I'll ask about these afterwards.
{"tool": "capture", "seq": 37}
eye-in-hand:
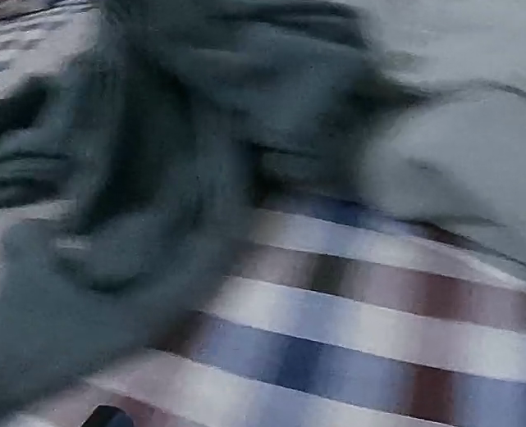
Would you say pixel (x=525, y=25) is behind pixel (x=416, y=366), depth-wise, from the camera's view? yep
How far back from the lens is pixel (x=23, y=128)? around 28.8 cm
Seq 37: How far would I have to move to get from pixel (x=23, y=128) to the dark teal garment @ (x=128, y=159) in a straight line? around 10.7 cm
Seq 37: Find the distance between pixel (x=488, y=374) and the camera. around 16.6 cm
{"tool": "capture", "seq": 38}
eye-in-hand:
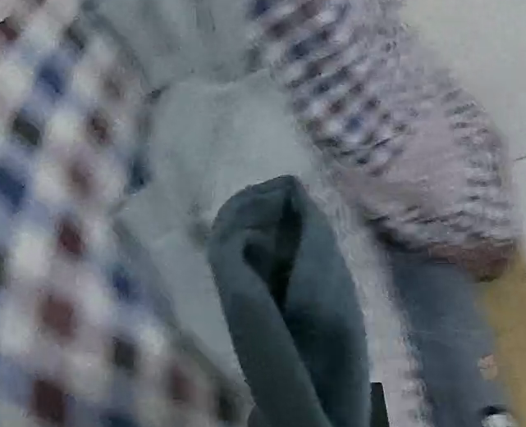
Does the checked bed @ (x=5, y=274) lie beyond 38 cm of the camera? nope
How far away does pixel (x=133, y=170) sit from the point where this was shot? around 35.6 cm
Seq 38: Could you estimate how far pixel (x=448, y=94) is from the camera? around 115.8 cm
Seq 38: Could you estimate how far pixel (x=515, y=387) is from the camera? around 120.9 cm
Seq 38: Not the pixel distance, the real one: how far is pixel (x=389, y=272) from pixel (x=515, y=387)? around 51.0 cm
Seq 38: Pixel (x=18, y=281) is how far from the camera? around 22.1 cm
